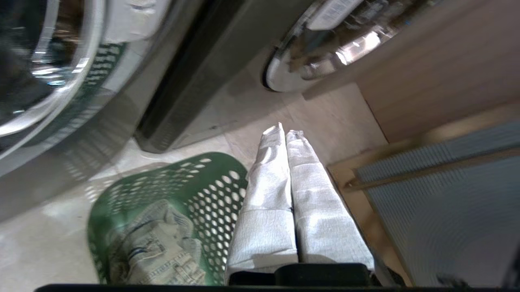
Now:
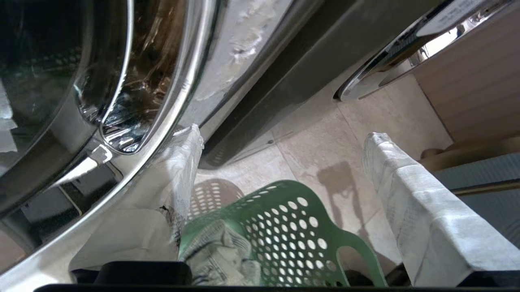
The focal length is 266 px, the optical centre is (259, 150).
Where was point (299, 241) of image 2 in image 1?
[232, 214]
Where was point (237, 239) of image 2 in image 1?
[179, 219]
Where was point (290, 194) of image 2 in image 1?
[222, 168]
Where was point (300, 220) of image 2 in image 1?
[233, 193]
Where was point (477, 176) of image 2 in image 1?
[397, 168]
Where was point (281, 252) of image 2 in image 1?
[218, 227]
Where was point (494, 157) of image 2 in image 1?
[408, 151]
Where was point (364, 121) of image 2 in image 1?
[308, 120]
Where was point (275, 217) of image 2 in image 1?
[213, 193]
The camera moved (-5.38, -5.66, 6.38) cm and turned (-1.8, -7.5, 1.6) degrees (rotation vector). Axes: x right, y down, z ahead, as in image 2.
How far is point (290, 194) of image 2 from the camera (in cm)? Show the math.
Same point in image 1: (222, 168)
Lens distortion: small
Without the rotation = (222, 168) rotated by (1.8, 7.5, -1.6) degrees = (257, 160)
Shift in y = 160 - 194 = -34 px
Pixels from centre = 160 - 150 = 10 px
Depth = (focal length · move down - pixels from centre · move ahead) / shift = (266 · (-5.66) - 10 · 6.38) / (-34) = (-1505.56 - 63.8) / (-34) = -1569.36 / (-34) = 46.2 cm
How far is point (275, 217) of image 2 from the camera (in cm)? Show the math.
Same point in image 1: (213, 193)
Lens distortion: small
Without the rotation = (213, 193) rotated by (1.8, 7.5, -1.6) degrees = (249, 185)
Shift in y = 185 - 217 = -32 px
Pixels from centre = 185 - 150 = 35 px
Depth = (focal length · move down - pixels from centre · move ahead) / shift = (266 · (-5.66) - 35 · 6.38) / (-32) = (-1505.56 - 223.3) / (-32) = -1728.86 / (-32) = 54.0 cm
